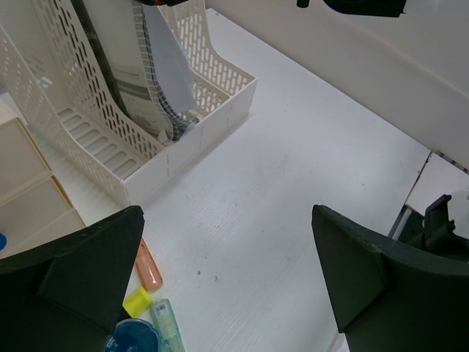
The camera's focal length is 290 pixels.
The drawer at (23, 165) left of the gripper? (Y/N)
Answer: Y
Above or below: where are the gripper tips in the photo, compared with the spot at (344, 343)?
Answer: above
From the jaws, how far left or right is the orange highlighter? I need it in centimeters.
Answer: 11.6 to the left
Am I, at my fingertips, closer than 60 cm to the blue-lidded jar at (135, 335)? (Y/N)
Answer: Y
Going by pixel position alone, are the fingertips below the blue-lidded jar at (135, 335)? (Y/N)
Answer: N
